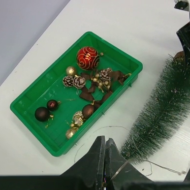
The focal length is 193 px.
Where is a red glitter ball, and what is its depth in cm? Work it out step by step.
Location: (88, 58)
Opposite edges: (88, 46), (88, 70)
Size in the image = 70 − 46 = 24 px
Actual size ≈ 7.4 cm
Depth = focal length × actual size ÷ size in the image = 193 × 7.4 ÷ 24 = 59.5 cm
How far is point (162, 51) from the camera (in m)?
0.65
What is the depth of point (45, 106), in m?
0.65
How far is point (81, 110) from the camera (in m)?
0.62
